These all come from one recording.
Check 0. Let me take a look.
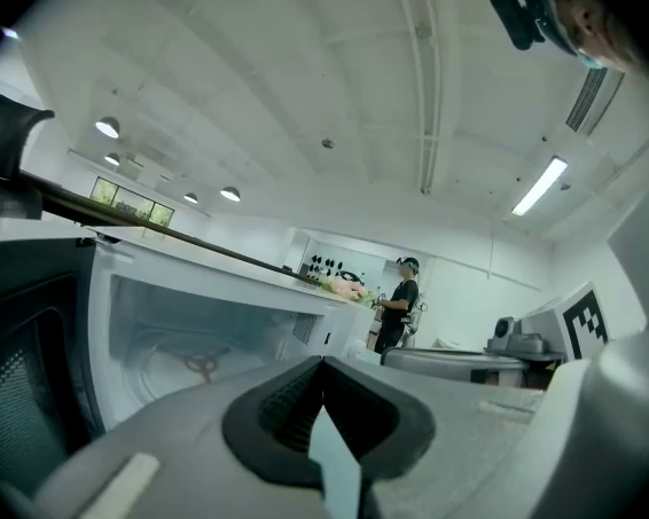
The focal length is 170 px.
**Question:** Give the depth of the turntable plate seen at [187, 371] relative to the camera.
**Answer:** 21 centimetres

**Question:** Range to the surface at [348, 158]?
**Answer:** 304 centimetres

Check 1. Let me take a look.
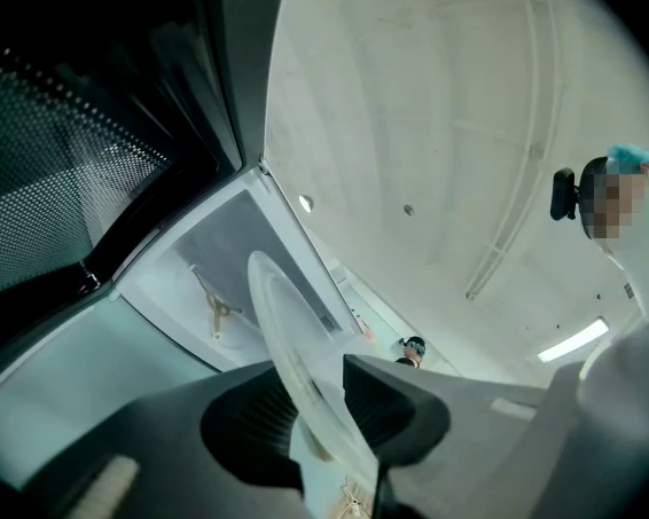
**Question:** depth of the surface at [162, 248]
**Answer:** 15 centimetres

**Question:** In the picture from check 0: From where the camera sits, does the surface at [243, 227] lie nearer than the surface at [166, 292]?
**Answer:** no

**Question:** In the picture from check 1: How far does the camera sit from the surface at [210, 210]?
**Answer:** 16 centimetres

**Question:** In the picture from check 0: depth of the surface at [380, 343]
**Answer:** 182 centimetres

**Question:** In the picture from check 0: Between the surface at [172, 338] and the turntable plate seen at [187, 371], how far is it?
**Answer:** 11 centimetres

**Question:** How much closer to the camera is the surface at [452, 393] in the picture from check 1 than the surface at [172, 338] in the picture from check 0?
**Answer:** 22 centimetres

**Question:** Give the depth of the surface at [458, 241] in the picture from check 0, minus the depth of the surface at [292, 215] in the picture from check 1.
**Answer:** 247 centimetres

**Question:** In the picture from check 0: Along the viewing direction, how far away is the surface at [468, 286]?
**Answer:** 254 centimetres

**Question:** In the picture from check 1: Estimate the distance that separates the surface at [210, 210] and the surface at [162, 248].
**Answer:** 7 centimetres

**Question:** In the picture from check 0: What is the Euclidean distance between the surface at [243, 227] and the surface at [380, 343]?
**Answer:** 424 centimetres

